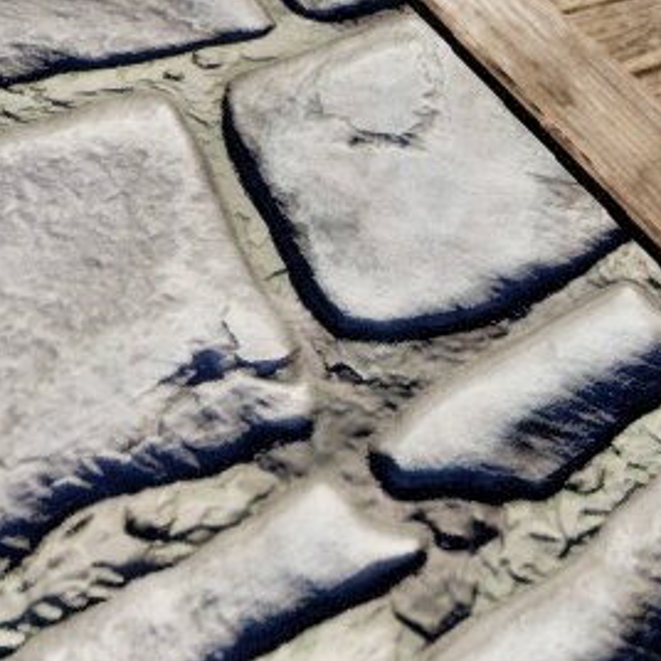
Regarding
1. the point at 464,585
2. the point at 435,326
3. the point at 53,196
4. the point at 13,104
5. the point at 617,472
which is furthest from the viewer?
the point at 13,104

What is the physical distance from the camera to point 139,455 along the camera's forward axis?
827 mm

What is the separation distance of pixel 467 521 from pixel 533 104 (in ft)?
2.02

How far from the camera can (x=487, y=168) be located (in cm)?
107

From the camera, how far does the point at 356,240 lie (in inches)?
38.8

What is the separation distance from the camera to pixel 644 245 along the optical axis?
1000mm

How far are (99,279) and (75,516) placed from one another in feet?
0.85

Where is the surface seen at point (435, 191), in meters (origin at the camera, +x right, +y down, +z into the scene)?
(0.14, -0.19, 1.04)

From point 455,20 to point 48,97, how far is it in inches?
23.9

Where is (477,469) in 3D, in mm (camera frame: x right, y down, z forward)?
(154, 138, 833)

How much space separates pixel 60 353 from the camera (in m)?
0.88

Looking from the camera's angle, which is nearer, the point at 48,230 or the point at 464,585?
the point at 464,585

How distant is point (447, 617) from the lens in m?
0.76

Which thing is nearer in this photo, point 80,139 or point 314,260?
point 314,260

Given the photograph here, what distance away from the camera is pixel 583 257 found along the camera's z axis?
39.1 inches

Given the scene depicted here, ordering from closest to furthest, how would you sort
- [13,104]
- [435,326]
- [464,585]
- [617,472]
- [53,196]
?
[464,585]
[617,472]
[435,326]
[53,196]
[13,104]

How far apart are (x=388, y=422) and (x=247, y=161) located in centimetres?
40

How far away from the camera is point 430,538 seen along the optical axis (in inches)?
31.3

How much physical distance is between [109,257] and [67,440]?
216 millimetres

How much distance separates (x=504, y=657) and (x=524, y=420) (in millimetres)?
228

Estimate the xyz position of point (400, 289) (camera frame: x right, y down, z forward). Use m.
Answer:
(0.09, -0.05, 0.95)

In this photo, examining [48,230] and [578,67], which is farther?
[578,67]

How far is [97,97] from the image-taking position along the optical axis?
1.09 meters
